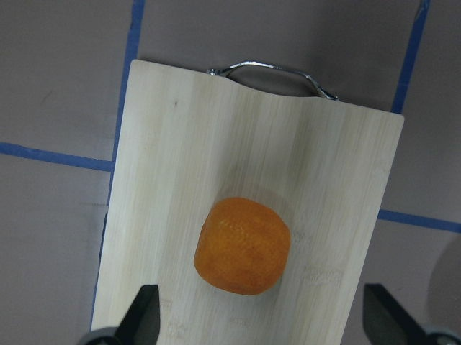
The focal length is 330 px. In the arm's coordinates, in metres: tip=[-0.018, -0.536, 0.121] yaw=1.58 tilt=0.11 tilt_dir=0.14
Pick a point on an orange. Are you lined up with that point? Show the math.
Orange: at (242, 249)
Spot straight below the gripper: (251, 249)
Gap right in the picture ~ -0.006 m
Gap up in the picture ~ 0.000 m
Picture right, in the arm's axes = (cos(yaw), sin(yaw)) = (cos(1.58), sin(1.58)) = (-0.009, 1.000)
Picture up, in the arm's axes = (-sin(yaw), cos(yaw)) = (-1.000, -0.009)
Move = gap right * picture right + gap up * picture up = -0.006 * (-0.009, 1.000) + 0.000 * (-1.000, -0.009) = (0.000, -0.006) m
Goal = tip + move = (-0.018, -0.536) + (0.000, -0.006) = (-0.018, -0.542) m
Distance to move = sqrt(0.000**2 + (-0.006)**2) = 0.006 m
Lined up (within 0.02 m)? 0.006 < 0.02, so yes
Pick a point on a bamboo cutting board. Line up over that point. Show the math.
Bamboo cutting board: at (205, 139)
Spot straight below the gripper: (251, 249)
Gap right in the picture ~ -0.031 m
Gap up in the picture ~ 0.062 m
Picture right, in the arm's axes = (cos(yaw), sin(yaw)) = (cos(1.58), sin(1.58)) = (-0.009, 1.000)
Picture up, in the arm's axes = (-sin(yaw), cos(yaw)) = (-1.000, -0.009)
Move = gap right * picture right + gap up * picture up = -0.031 * (-0.009, 1.000) + 0.062 * (-1.000, -0.009) = (-0.062, -0.032) m
Goal = tip + move = (-0.018, -0.536) + (-0.062, -0.032) = (-0.080, -0.568) m
Distance to move = sqrt((-0.062)**2 + (-0.032)**2) = 0.070 m
Lined up to begin with (within 0.02 m)? 0.070 >= 0.02, so no
